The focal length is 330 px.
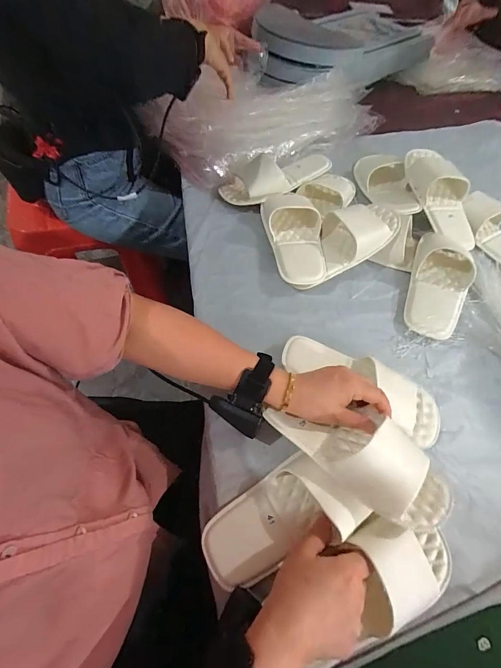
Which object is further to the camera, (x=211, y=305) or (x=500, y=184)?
(x=500, y=184)

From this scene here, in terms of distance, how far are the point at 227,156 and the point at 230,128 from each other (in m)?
0.048

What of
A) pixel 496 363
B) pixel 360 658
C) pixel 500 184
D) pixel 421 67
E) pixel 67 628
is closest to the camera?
pixel 67 628

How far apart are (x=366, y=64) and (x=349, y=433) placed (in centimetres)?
97.4

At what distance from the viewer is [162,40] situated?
553mm

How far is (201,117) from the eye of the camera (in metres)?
0.635

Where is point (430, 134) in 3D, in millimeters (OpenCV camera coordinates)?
(453, -501, 836)

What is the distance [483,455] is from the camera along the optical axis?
1.509ft

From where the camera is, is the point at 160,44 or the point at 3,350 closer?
the point at 3,350

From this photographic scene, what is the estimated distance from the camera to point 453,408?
0.491 m

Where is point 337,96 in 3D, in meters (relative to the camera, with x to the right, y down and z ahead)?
(0.186, -0.506, 0.711)

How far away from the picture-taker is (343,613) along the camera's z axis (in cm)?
30.3

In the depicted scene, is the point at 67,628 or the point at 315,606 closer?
the point at 67,628

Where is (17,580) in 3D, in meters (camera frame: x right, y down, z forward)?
(-0.163, 0.172, 0.232)

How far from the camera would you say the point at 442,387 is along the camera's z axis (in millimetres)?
504

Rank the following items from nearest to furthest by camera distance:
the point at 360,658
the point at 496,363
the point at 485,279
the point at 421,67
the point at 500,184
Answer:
the point at 360,658
the point at 496,363
the point at 485,279
the point at 500,184
the point at 421,67

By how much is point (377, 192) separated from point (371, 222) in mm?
168

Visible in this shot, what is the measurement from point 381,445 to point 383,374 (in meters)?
0.139

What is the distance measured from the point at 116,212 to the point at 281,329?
49.3cm

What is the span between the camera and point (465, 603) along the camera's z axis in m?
0.370

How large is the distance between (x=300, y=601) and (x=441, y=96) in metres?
1.222

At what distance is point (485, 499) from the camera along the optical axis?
42.8 cm

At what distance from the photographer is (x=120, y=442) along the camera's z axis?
0.442 metres
